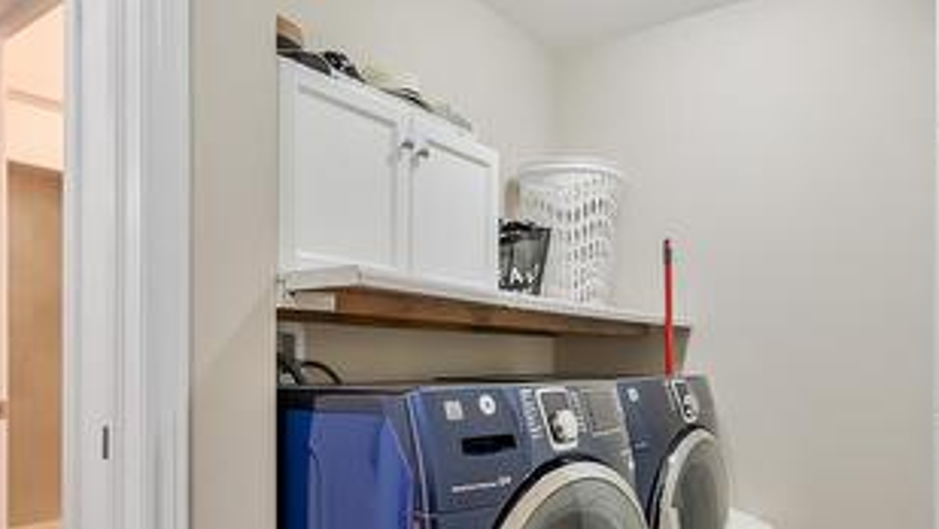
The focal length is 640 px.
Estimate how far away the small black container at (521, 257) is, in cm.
227.7
